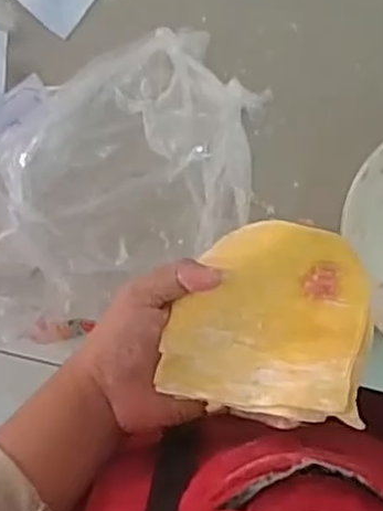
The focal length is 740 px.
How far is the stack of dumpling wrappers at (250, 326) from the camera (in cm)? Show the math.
Endpoints: (161, 333), (372, 333)
Real size ≈ 12.7 cm
Apparent size = 372 − 161 = 211 px
Distance = focal length × real size ÷ apparent size = 740 × 12.7 ÷ 211 = 44.5 cm
